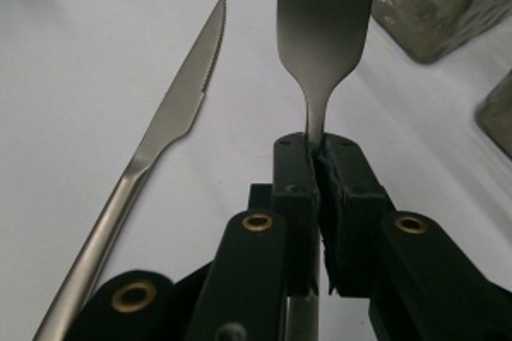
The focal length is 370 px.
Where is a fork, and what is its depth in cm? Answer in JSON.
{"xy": [324, 12], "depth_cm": 8.9}
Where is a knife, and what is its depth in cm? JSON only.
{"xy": [173, 120], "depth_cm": 19.9}
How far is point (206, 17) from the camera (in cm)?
22.9
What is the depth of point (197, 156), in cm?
19.1
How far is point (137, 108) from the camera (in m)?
0.20
